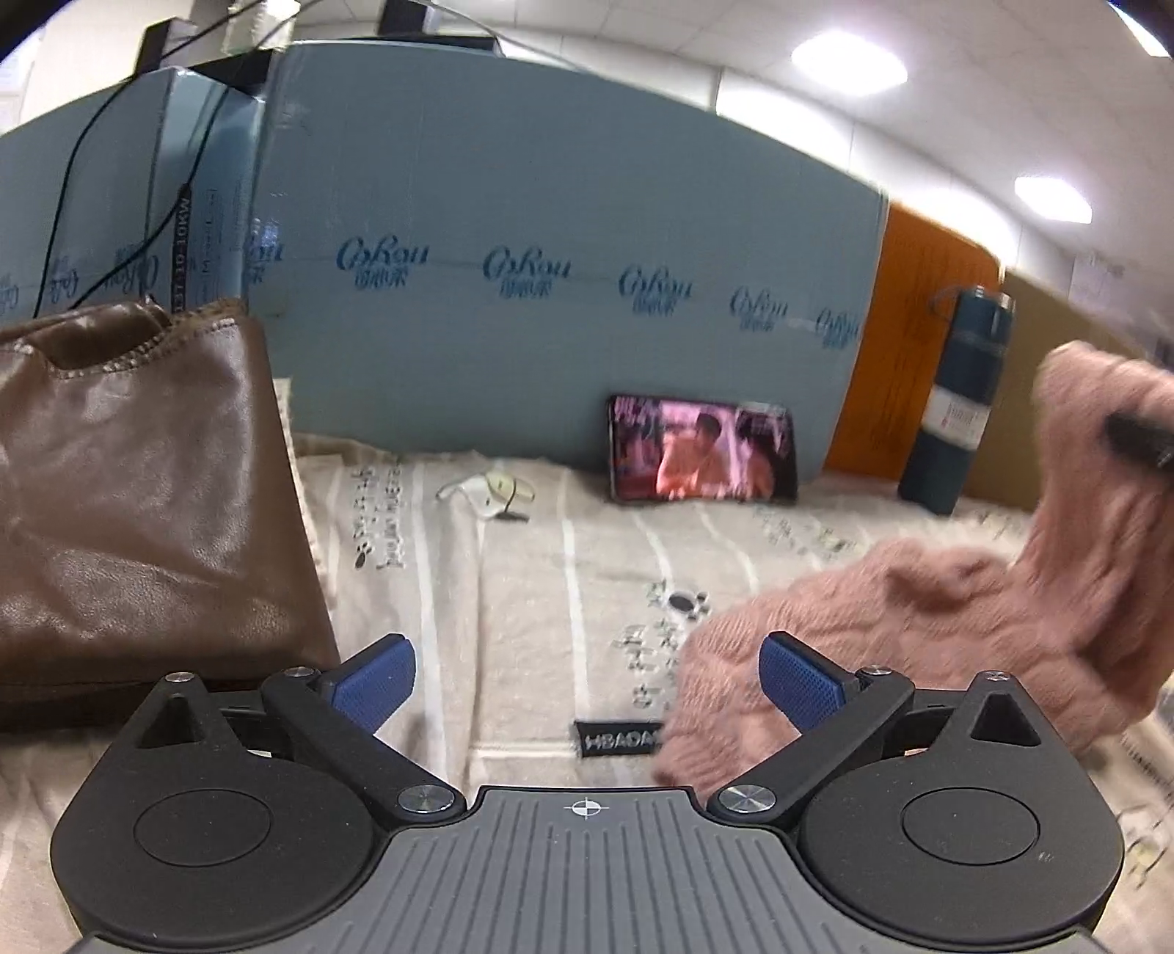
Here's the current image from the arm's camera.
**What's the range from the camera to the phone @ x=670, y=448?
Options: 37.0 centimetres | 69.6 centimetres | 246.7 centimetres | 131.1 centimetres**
37.0 centimetres

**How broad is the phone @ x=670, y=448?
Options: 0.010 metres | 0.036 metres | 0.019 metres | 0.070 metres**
0.070 metres

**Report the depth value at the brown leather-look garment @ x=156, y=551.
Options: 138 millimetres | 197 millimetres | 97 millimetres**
138 millimetres

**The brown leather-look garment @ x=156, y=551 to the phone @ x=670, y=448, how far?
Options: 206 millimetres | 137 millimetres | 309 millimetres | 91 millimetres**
309 millimetres

